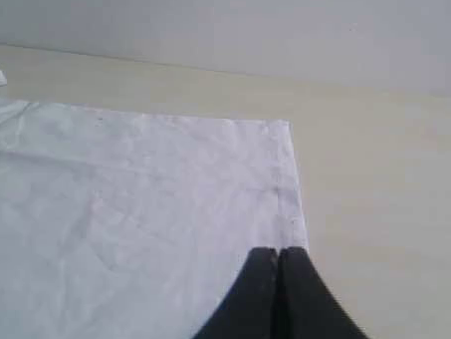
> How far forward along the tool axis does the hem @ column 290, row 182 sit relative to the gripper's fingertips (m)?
Approx. 0.318 metres
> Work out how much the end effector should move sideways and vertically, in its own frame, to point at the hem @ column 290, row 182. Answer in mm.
Right: 17 millimetres and down: 119 millimetres
